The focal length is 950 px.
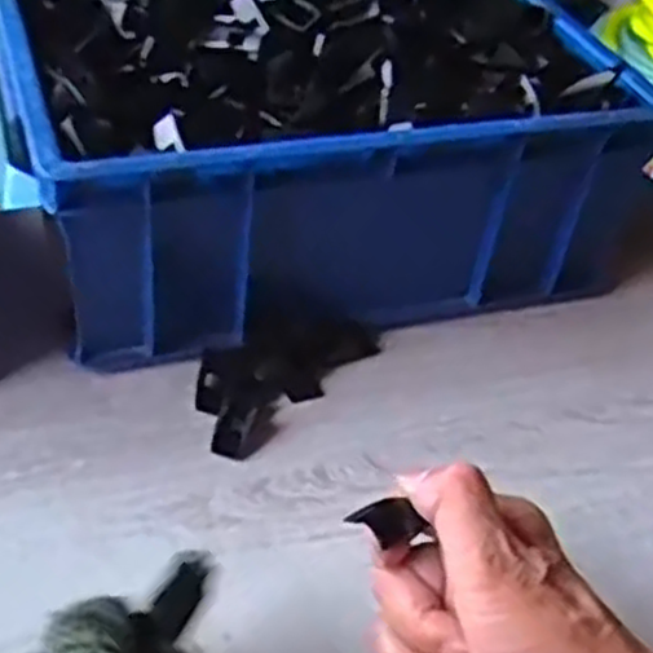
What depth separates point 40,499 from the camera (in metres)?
0.437

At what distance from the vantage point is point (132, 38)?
54.6 centimetres

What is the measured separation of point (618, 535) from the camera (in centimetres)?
45.7

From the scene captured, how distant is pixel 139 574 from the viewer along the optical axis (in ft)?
1.353

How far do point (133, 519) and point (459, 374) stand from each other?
0.663 ft

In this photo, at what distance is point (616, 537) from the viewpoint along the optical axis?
0.457 meters

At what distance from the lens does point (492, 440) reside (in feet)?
1.635

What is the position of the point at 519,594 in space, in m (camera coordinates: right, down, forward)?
(0.065, 0.090, 0.318)

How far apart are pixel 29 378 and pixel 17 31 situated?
0.593ft

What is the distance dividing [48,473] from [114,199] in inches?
5.27

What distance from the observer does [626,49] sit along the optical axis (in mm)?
2085

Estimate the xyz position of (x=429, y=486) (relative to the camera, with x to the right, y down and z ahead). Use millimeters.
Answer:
(38, 59, 347)

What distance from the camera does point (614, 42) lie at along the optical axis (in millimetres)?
2079

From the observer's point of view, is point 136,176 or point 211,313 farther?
point 211,313

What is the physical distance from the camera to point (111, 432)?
470 millimetres

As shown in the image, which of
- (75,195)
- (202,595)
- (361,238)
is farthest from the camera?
(361,238)

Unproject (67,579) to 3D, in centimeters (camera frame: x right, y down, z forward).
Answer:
(-11.2, 11.0, 40.5)

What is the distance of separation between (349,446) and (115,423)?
0.119 metres

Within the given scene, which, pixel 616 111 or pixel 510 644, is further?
pixel 616 111

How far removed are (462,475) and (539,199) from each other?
242 mm

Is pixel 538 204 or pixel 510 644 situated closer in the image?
pixel 510 644

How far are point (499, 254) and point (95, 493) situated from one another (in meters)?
0.265

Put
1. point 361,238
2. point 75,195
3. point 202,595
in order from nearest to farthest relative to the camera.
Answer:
point 202,595
point 75,195
point 361,238
